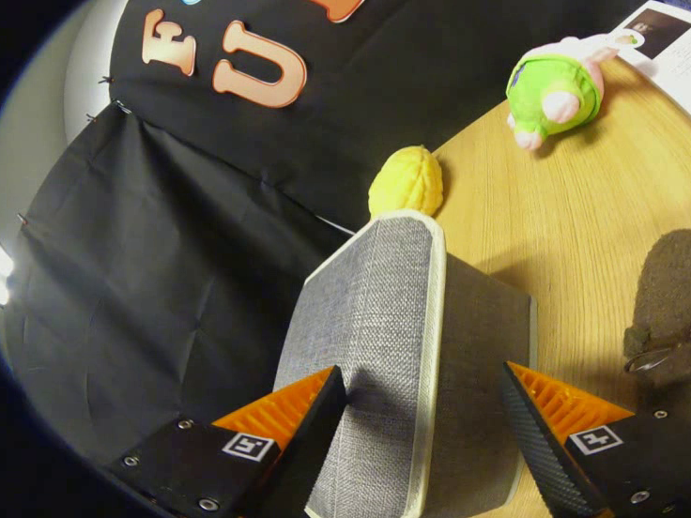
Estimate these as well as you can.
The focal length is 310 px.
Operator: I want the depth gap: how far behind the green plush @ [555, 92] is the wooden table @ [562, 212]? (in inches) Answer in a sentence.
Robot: The distance from the camera to the wooden table @ [562, 212] exceeds that to the green plush @ [555, 92] by 2.2 in.
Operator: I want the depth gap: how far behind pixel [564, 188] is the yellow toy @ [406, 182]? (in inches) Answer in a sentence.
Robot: The distance from the camera to the yellow toy @ [406, 182] exceeds that to pixel [564, 188] by 8.2 in.
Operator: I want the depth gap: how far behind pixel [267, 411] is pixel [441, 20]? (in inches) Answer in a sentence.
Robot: The distance from the camera to pixel [441, 20] exceeds that to pixel [267, 411] by 11.6 in.
